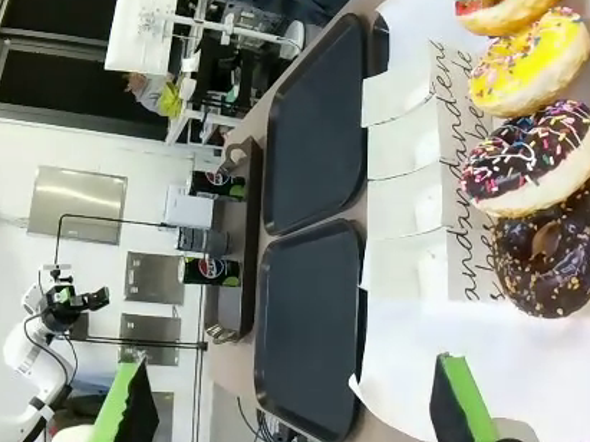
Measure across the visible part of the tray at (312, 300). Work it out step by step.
Physical size ≈ 26.5 cm
Edges: (304, 431), (316, 227)
Apparent size = √((316 - 304)² + (431 - 227)²) = 204 px
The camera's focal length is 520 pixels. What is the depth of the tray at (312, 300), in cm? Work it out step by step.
Distance from the camera = focal length × physical size / apparent size = 520 × 26.5 / 204 = 67.5 cm
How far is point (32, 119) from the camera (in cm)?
348.1
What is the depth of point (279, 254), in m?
0.788
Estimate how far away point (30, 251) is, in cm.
340.0
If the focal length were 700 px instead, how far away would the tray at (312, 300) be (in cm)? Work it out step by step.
Distance from the camera = focal length × physical size / apparent size = 700 × 26.5 / 204 = 90.9 cm
